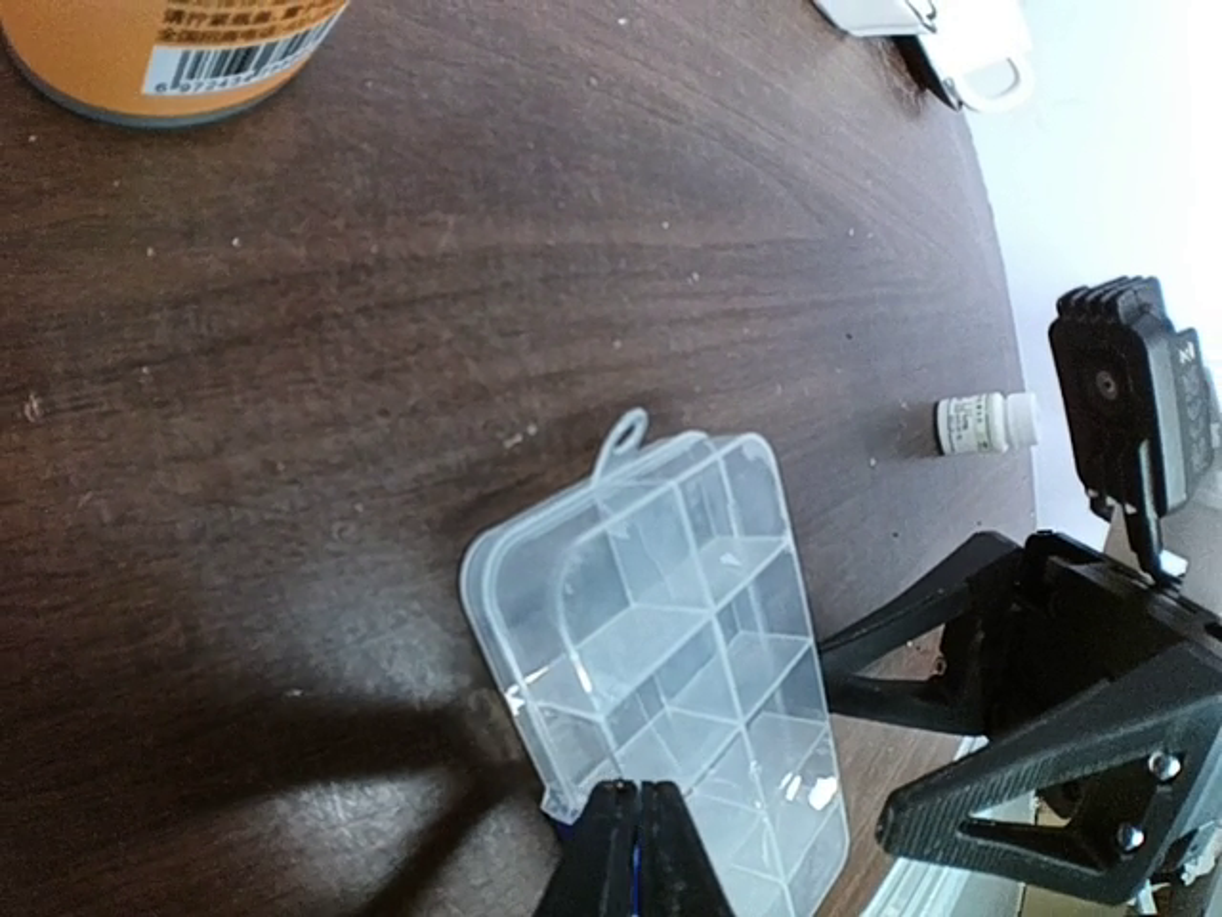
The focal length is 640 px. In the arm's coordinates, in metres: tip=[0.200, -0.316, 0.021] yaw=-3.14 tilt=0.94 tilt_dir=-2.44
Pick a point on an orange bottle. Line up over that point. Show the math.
Orange bottle: pixel (201, 67)
Going straight down, the gripper lands at: (552, 780)
Error right in the image ≈ -0.074 m
Error up in the image ≈ 0.094 m
Image right, in the arm's axes = (cos(yaw), sin(yaw)) = (cos(-3.14), sin(-3.14)) = (-1.000, -0.002)
Image up, in the arm's axes = (-sin(yaw), cos(yaw)) = (0.002, -1.000)
Move = error right · image right + error up · image up = -0.074 · (-1.000, -0.002) + 0.094 · (0.002, -1.000) = (0.074, -0.094) m
New position = tip + move = (0.200, -0.316) + (0.074, -0.094) = (0.274, -0.410) m
Distance to move = √(0.074² + (-0.094)²) = 0.120 m
Lined up to begin with (within 0.02 m)? 0.120 ≥ 0.02, so no
